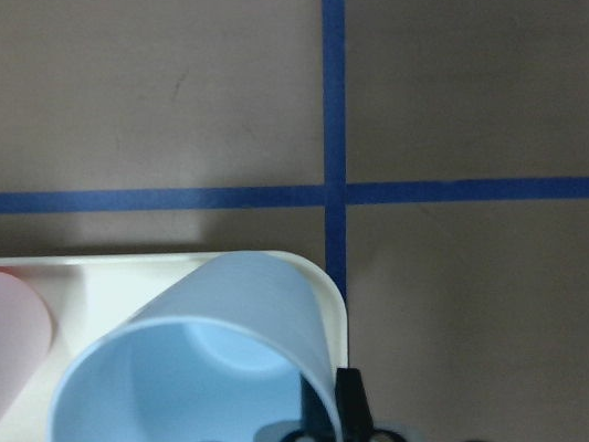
### Tell me how far it is between point column 364, row 41 and point column 579, row 153. I need it in mm.
112

### Tell me how far it is between point column 356, row 122 and point column 321, row 346. I need it in mm.
115

### Tell me how far it is between point column 532, row 147 and point column 516, row 81. I need it in mm.
31

### Give the depth of point column 532, row 147 relative to the camera. I need it in mm.
235

